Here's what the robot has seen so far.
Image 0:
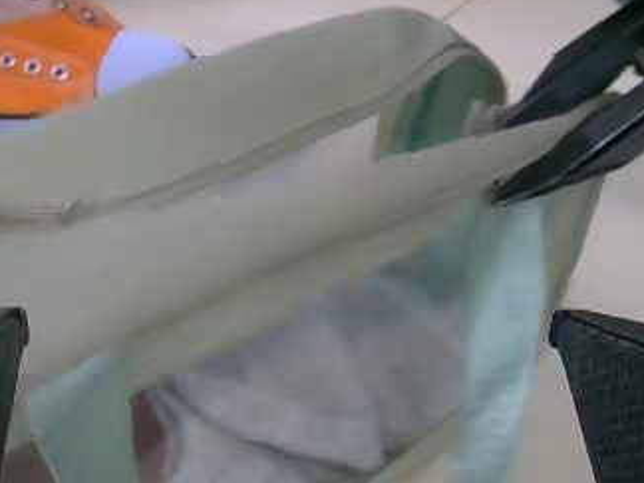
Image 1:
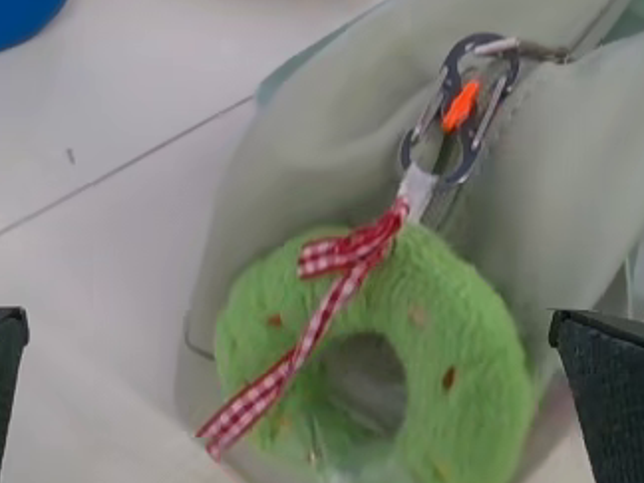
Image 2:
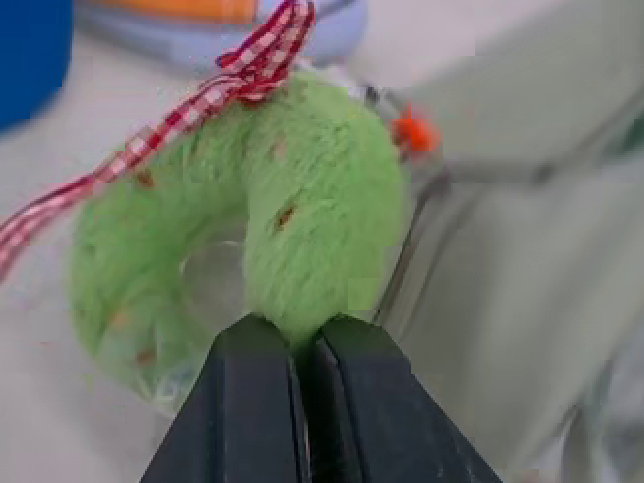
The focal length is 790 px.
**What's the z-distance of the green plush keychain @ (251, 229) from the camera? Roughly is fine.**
About 4 in

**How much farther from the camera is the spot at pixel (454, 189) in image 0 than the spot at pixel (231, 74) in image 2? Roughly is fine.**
3 in

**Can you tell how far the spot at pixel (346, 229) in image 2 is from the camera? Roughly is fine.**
About 4 in

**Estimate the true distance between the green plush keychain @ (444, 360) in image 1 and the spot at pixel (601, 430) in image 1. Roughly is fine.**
About 2 in

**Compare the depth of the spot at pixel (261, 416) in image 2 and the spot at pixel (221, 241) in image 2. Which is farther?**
The spot at pixel (221, 241) in image 2

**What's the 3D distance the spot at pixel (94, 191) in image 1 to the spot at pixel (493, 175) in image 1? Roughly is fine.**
About 9 in

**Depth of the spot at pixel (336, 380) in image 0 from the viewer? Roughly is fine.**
About 12 in

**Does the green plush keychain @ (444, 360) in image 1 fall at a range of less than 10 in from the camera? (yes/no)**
Yes

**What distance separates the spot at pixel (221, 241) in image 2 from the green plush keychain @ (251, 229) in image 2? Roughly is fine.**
About 1 in

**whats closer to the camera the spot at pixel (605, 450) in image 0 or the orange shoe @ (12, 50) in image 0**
The spot at pixel (605, 450) in image 0

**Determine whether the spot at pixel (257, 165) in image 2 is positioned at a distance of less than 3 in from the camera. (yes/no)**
No

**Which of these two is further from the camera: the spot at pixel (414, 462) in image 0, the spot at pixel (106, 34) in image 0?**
The spot at pixel (106, 34) in image 0

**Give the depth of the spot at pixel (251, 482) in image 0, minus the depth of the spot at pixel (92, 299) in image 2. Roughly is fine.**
5 in

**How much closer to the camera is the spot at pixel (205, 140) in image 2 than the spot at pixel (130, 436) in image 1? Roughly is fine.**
5 in

